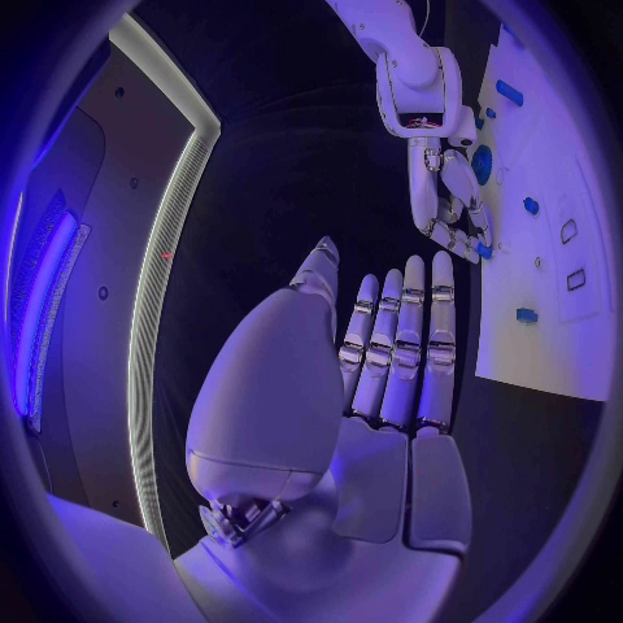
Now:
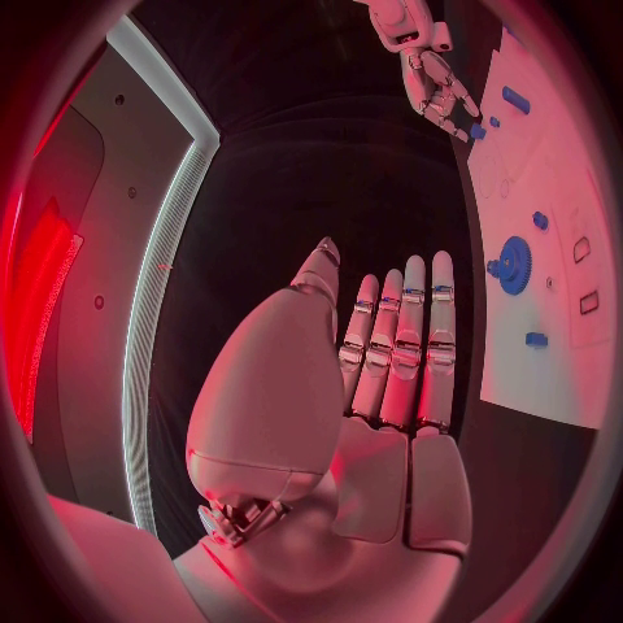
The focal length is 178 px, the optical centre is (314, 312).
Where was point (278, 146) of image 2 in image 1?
[280, 133]
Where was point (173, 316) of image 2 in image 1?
[176, 303]
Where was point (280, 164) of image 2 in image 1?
[283, 152]
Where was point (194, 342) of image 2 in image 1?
[198, 328]
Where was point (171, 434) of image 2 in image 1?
[176, 419]
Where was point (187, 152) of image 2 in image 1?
[188, 141]
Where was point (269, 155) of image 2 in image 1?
[271, 143]
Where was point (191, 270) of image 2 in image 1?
[194, 258]
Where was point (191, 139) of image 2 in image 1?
[192, 128]
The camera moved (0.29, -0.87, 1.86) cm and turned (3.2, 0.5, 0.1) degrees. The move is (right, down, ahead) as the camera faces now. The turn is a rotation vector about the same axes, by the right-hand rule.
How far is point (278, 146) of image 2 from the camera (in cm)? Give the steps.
Match in image 1: (280, 133)
Lens distortion: too large to triangulate
Estimated depth ≈ 90.1 cm
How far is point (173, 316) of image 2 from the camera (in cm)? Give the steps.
Match in image 1: (176, 303)
Lens distortion: too large to triangulate
Estimated depth ≈ 90.9 cm
